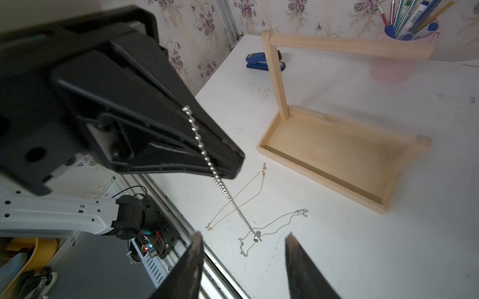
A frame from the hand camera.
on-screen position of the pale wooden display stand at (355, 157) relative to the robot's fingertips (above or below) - above
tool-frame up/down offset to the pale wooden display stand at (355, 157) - 10.8 cm down
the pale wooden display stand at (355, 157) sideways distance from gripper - 26.8 cm right
